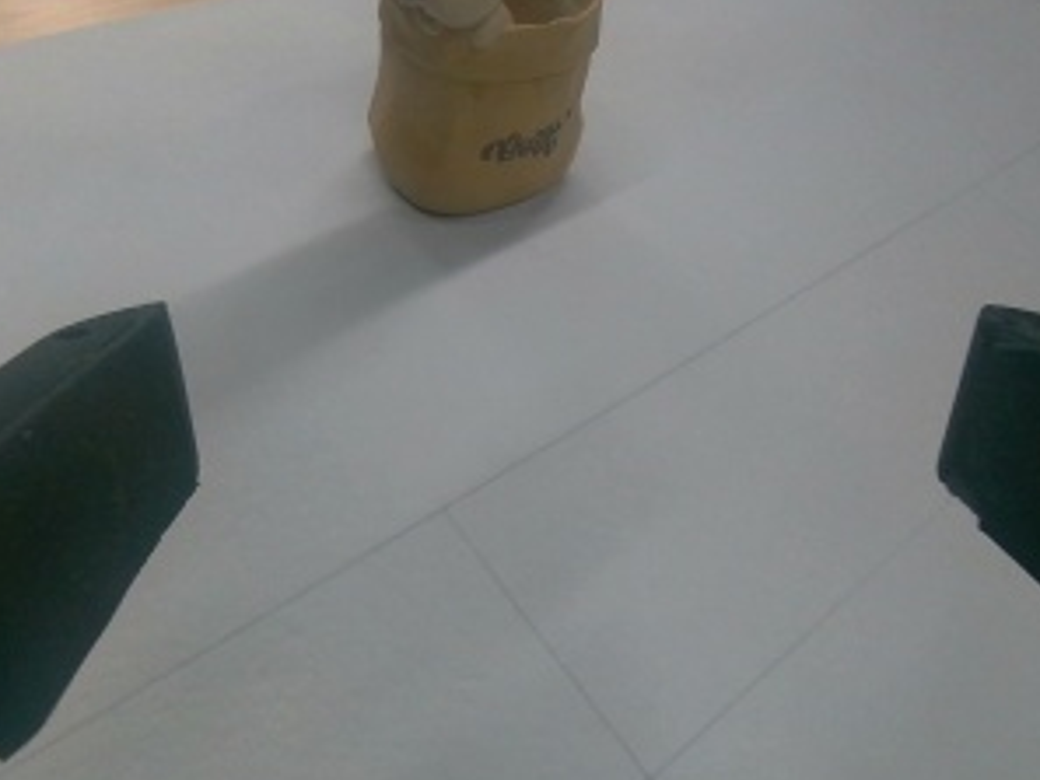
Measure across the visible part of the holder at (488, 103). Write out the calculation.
Actual span ~ 7.7 cm
Edge pixels: (372, 99), (579, 99)
Span in the image = 579 - 372 = 207 px
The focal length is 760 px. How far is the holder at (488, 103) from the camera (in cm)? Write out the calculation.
Distance = focal length * actual span / span in the image = 760 * 7.7 / 207 = 28.3 cm
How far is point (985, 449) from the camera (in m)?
0.08
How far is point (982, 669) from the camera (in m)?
0.22
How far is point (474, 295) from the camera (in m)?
0.28
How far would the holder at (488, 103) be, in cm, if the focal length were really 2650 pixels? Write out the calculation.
Distance = focal length * actual span / span in the image = 2650 * 7.7 / 207 = 98.6 cm
